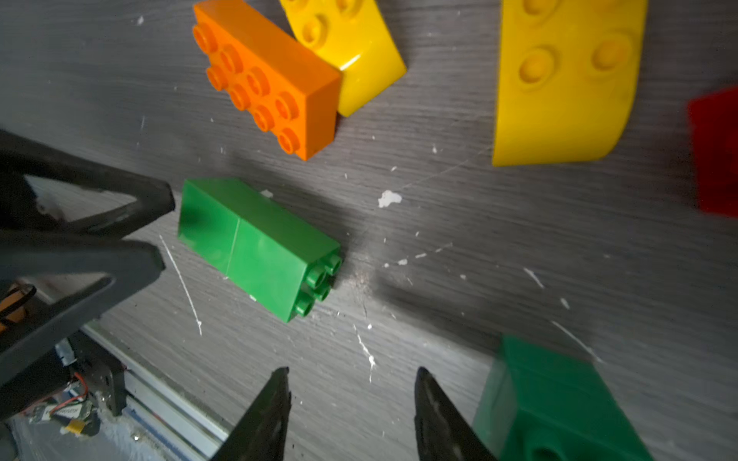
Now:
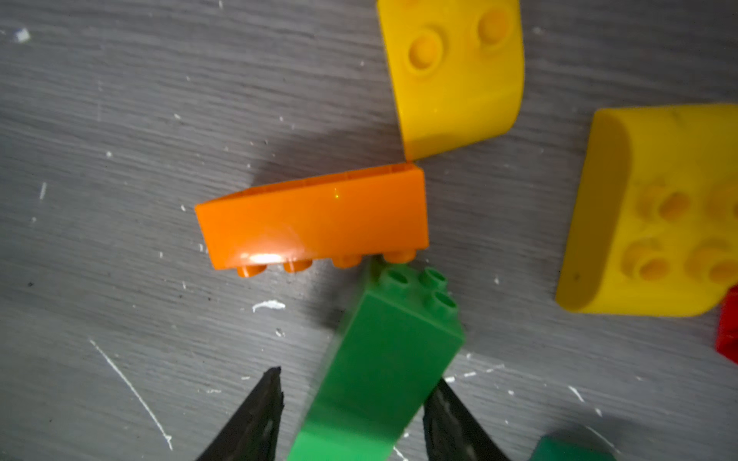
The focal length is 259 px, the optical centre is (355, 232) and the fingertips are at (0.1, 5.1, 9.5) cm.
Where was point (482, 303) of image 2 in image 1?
[423, 175]
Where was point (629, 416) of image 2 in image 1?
[603, 309]
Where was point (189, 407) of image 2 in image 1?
[212, 293]
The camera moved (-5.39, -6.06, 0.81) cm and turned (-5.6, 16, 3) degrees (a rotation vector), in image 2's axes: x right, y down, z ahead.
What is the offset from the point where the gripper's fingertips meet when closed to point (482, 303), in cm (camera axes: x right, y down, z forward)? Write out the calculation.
Match in image 1: (423, 175)
Lens distortion: small
Without the rotation = (423, 175) rotated by (5.6, -16, -3) degrees = (346, 148)
Disparity in y = 148 - 303 = -155 px
Pixels from centre = 148 - 232 = -84 px
Depth = (focal length * move down - pixels from centre * move ahead) / disparity = (259 * (-6.06) - (-84) * 0.81) / (-155) = (-1569.54 - (-68.04)) / (-155) = -1501.5 / (-155) = 9.7 cm
Right of the camera ≈ 4.8 cm
Down from the camera ≈ 2.5 cm
Offset = (right, down, depth) - fingertips = (4.8, 2.5, 9.7) - (0.1, 5.1, 9.5) = (4.7, -2.6, 0.2) cm
Would closing now pinch that exact spot? no
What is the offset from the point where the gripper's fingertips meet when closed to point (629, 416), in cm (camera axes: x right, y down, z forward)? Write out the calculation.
Match in image 1: (603, 309)
Lens distortion: small
Without the rotation = (603, 309) rotated by (5.6, -16, -3) degrees = (490, 262)
Disparity in y = 262 - 416 = -154 px
Pixels from centre = 262 - 232 = 30 px
Depth = (focal length * move down - pixels from centre * move ahead) / disparity = (259 * (-6.06) - 30 * 0.81) / (-154) = (-1569.54 - 24.3) / (-154) = -1593.84 / (-154) = 10.3 cm
Right of the camera ≈ 11.0 cm
Down from the camera ≈ 6.8 cm
Offset = (right, down, depth) - fingertips = (11.0, 6.8, 10.3) - (0.1, 5.1, 9.5) = (10.9, 1.7, 0.8) cm
Would closing now pinch that exact spot? no
